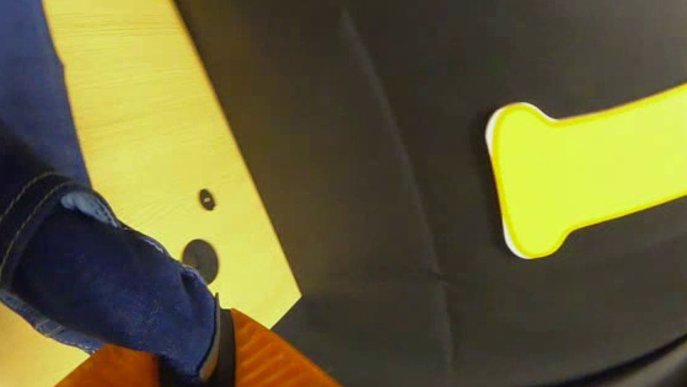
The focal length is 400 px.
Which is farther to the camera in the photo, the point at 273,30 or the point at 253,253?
the point at 253,253

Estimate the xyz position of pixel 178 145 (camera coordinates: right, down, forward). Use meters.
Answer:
(-0.174, -0.057, 0.389)

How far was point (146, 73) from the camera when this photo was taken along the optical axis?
35.9cm

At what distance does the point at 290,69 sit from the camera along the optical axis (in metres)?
0.349

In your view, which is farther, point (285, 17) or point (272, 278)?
point (272, 278)

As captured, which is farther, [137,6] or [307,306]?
[307,306]

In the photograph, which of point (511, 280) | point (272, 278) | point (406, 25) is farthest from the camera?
point (272, 278)

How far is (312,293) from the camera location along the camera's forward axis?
50.2cm

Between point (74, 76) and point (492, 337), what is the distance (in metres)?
0.544

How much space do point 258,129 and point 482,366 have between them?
1.412ft

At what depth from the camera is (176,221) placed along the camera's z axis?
377mm

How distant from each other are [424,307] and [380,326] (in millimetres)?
72

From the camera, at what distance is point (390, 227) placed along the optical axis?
0.396 m

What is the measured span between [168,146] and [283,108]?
0.425 feet

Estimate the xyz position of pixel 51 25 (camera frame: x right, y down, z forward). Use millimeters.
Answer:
(-264, -179, 258)

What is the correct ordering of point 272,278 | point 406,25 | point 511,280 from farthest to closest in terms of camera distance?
1. point 272,278
2. point 511,280
3. point 406,25

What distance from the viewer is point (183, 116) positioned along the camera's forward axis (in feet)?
1.308

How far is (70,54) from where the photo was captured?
0.278 metres

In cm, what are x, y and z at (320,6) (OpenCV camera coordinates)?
(-1.0, -17.6, 30.0)

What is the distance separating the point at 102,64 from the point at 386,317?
0.452m

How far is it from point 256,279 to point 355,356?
0.202 m

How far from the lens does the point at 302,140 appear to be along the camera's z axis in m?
0.390

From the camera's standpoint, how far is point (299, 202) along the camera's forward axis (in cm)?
43.7
